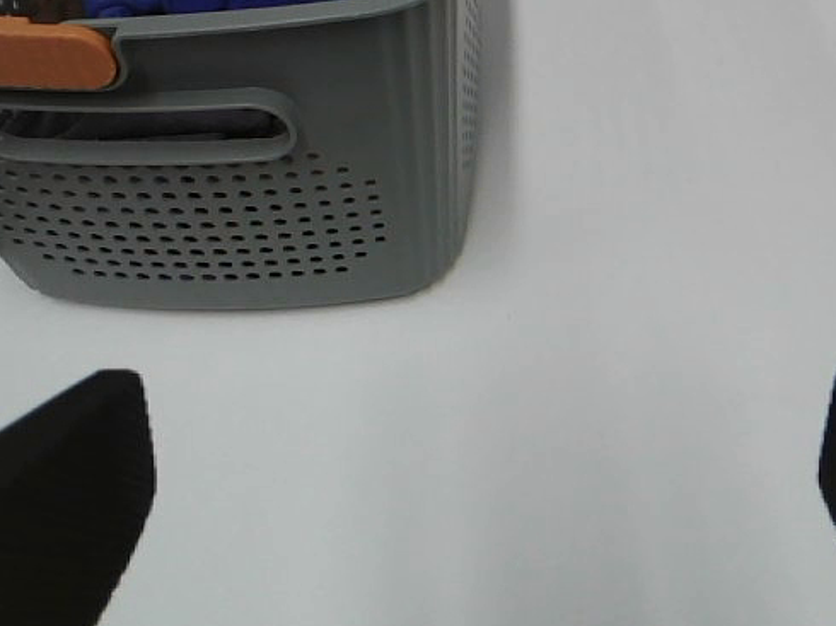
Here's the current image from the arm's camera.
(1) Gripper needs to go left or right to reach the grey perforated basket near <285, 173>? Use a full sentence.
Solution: In this image, the grey perforated basket near <285, 173> sits on the gripper's left.
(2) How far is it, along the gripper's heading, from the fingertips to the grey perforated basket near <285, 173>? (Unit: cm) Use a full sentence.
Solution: Only counting the approach direction, the grey perforated basket near <285, 173> is forward of the fingertip plane by 22.1 cm.
